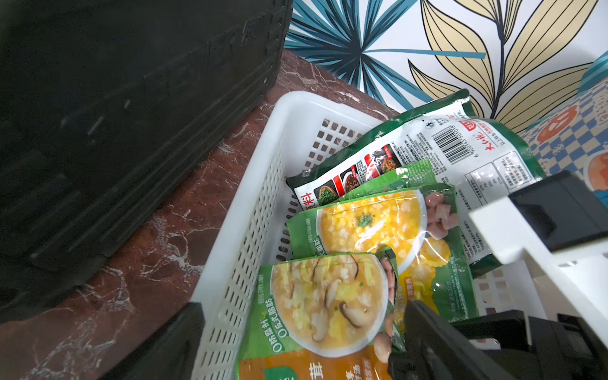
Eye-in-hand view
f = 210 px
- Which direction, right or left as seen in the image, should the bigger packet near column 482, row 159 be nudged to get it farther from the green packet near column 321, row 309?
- Right.
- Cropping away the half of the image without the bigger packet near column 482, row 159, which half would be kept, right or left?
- Right.
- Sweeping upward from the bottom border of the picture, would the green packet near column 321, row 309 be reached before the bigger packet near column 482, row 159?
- Yes.
